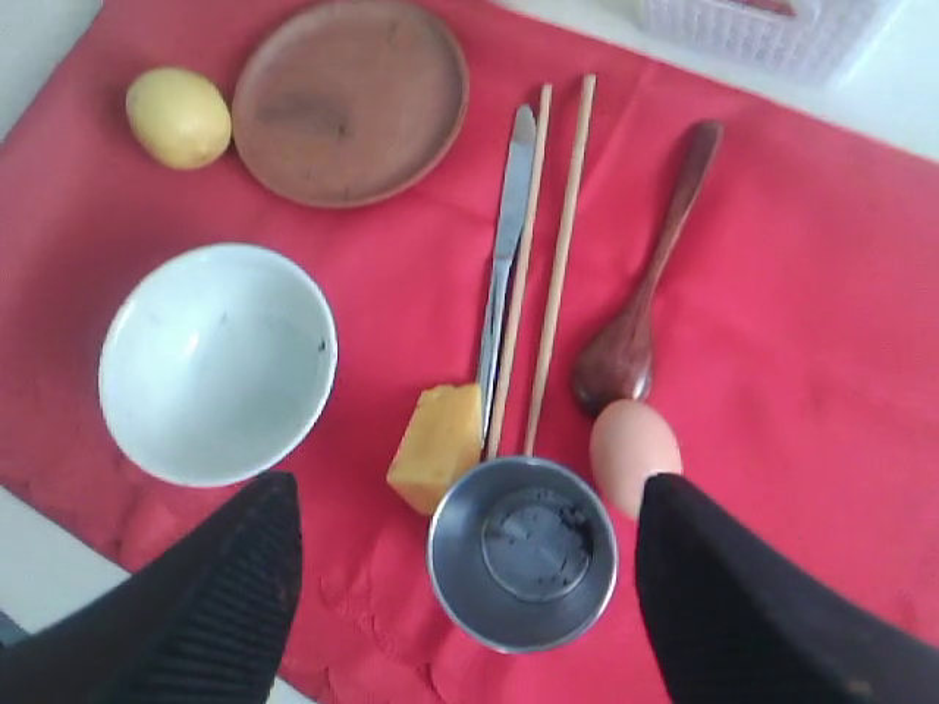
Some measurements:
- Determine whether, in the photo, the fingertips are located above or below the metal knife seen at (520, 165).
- The fingertips appear below the metal knife seen at (520, 165) in the photo.
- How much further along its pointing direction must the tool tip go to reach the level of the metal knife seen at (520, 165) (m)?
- Depth-wise, along the approach, the metal knife seen at (520, 165) lies in front of the fingers by 0.328 m.
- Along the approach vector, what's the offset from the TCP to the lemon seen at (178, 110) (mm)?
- To be level with the lemon seen at (178, 110), the gripper must still advance 340 mm.
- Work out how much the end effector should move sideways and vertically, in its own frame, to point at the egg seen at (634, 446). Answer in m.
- Aligning the claw with the egg seen at (634, 446) in the gripper's frame takes 0.079 m to the right and 0.098 m down.
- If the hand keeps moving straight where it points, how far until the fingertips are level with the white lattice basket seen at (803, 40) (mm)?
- Ignoring sideways offset, the white lattice basket seen at (803, 40) is ahead of the fingertips along the approach axis by 303 mm.
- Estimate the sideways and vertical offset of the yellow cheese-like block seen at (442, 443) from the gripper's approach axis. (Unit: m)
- In the gripper's frame, pointing the fingers straight at the yellow cheese-like block seen at (442, 443) calls for a shift of 0.011 m to the left and 0.106 m down.
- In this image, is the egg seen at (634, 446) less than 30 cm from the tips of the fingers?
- yes
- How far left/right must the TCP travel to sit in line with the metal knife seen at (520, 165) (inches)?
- The side-to-side move that centers the gripper on the metal knife seen at (520, 165) is 1.3 in to the right.
